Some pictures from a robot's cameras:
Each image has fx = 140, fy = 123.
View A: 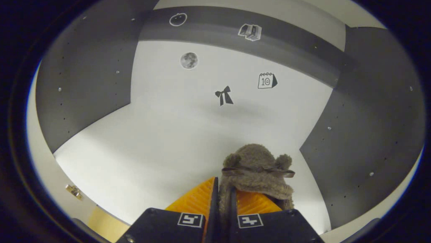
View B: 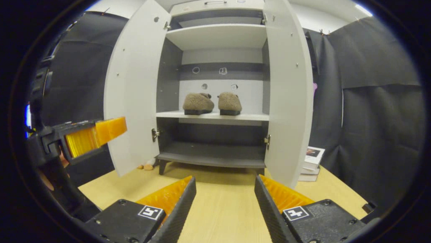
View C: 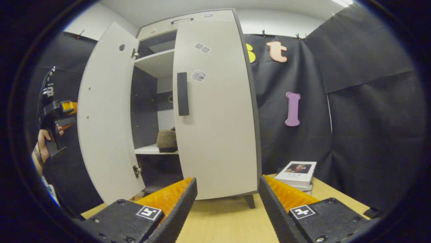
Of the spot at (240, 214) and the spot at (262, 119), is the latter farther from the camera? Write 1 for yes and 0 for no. 1
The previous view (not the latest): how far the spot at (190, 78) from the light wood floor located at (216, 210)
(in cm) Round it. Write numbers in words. seventy-five centimetres
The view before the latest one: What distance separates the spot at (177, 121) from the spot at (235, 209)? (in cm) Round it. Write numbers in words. sixty centimetres
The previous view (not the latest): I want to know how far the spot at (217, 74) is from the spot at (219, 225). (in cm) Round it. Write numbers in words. seventy-eight centimetres
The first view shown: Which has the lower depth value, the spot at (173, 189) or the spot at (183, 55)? the spot at (173, 189)
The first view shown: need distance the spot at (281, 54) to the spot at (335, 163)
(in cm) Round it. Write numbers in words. twenty-six centimetres
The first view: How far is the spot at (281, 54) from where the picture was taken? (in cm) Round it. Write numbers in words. twenty-one centimetres
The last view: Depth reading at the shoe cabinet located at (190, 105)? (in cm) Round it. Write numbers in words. forty-one centimetres
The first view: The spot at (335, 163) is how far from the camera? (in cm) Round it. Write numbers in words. sixteen centimetres
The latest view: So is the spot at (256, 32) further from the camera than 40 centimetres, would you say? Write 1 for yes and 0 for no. 1
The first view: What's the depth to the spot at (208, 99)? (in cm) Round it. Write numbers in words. twenty-nine centimetres
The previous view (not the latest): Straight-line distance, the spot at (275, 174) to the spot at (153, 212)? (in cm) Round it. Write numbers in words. thirty-six centimetres
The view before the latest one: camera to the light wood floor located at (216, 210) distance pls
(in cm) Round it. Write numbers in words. thirty-three centimetres
